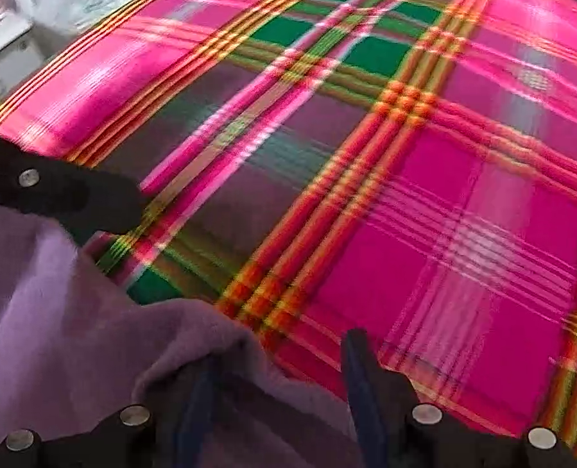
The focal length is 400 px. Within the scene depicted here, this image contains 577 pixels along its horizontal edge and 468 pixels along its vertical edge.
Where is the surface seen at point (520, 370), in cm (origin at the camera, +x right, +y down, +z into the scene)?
(8.8, 5.1, 12.4)

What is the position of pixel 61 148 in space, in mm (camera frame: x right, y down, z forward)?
(-148, -56, 223)

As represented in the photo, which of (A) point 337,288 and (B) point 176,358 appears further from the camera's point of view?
(A) point 337,288

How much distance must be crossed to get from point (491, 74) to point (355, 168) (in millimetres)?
127

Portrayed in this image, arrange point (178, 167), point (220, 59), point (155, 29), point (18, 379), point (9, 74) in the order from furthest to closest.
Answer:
point (9, 74) → point (155, 29) → point (220, 59) → point (178, 167) → point (18, 379)

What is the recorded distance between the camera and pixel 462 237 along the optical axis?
0.517ft

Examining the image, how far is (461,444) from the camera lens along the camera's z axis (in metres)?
0.065

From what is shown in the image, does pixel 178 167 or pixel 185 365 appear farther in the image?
pixel 178 167

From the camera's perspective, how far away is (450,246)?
0.512 ft

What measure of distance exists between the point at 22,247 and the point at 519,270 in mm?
229

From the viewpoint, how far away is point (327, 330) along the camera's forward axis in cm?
14.3

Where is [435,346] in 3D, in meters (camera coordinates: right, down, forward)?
(0.055, 0.042, 0.135)

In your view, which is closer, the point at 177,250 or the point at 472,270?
the point at 472,270

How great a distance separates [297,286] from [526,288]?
9.6cm

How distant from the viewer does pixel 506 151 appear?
7.11 inches

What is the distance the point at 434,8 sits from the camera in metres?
0.269

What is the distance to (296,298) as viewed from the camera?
0.499 ft

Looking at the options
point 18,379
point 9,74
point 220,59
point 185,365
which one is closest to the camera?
point 185,365

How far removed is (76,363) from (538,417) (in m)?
0.174

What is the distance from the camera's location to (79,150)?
218 millimetres

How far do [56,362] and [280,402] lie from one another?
87 mm

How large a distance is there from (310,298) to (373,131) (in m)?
0.097

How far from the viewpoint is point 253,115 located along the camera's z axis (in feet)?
0.698
